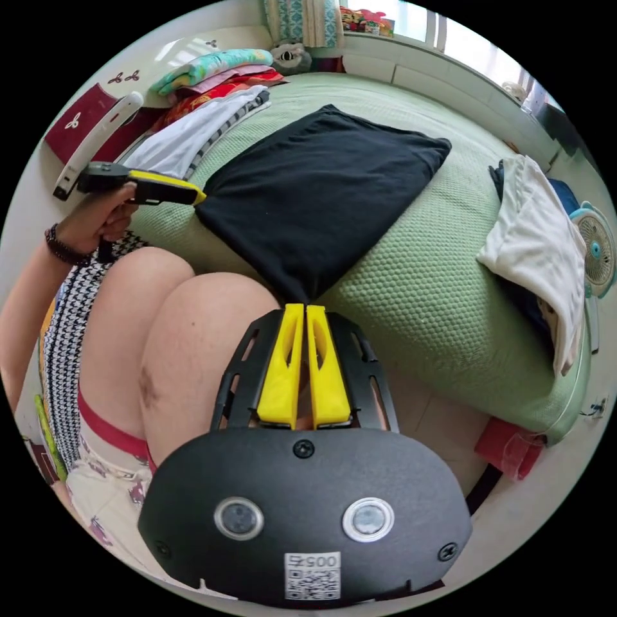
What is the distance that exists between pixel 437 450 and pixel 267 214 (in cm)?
115.9

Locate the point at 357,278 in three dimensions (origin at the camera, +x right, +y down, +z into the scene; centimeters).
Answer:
(6.0, -4.4, 22.9)

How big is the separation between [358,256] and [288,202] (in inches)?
5.24

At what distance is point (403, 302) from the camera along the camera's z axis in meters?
0.214

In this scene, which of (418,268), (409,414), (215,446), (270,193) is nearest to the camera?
(215,446)

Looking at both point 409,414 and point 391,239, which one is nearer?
point 391,239

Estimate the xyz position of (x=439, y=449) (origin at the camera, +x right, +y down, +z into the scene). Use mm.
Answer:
(655, 698, 612)

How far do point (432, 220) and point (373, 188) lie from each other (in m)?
0.107

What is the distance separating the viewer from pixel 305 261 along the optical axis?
0.738 ft

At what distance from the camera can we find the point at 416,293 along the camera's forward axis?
21.0cm

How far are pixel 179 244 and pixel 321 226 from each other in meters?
0.300

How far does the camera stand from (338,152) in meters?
0.260

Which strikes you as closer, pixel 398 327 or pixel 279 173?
pixel 398 327

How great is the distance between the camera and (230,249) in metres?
0.261

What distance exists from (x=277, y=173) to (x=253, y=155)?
0.299 ft

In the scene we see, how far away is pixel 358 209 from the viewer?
0.224m

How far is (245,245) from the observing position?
9.37 inches

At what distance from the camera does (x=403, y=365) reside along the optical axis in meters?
0.251

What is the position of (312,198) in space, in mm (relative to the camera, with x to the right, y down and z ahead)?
(1, -167, 234)

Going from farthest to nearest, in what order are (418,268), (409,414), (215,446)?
1. (409,414)
2. (418,268)
3. (215,446)

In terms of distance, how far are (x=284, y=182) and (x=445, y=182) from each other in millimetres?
316

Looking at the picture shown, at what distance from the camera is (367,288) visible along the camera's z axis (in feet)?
0.742

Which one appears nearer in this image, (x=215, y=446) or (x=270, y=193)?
(x=215, y=446)
